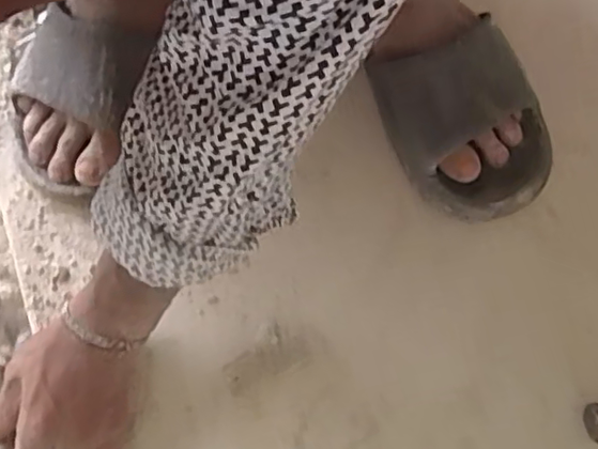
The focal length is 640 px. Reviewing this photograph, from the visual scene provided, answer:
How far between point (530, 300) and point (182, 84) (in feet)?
1.110

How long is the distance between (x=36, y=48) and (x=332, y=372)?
1.144 feet

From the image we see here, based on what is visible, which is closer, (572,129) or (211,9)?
(211,9)

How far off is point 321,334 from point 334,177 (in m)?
0.129

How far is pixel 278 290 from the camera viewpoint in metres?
0.516

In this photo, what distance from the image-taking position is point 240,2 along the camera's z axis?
0.239m

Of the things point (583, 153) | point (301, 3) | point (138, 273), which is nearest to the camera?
point (301, 3)

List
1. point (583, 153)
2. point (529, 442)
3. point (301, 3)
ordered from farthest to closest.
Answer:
point (583, 153) → point (529, 442) → point (301, 3)

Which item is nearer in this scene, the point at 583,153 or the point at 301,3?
the point at 301,3

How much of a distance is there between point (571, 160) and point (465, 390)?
21.7 cm

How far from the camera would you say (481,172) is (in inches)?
20.04

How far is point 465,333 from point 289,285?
0.481ft

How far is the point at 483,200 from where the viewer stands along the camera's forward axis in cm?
48.7

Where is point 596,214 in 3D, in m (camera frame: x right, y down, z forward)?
(0.249, -0.009, 0.519)

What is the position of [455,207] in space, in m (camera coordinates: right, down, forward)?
(0.122, -0.013, 0.494)

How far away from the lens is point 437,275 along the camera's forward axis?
514 millimetres

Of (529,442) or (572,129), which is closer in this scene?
(529,442)

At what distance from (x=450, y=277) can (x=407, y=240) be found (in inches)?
1.85

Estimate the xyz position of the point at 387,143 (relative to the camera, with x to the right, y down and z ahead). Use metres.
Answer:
(0.075, -0.068, 0.537)

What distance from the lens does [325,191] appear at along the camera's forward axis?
1.746ft

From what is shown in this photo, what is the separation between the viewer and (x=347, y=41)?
0.238 metres

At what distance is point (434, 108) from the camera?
491mm

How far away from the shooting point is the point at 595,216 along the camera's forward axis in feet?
1.699
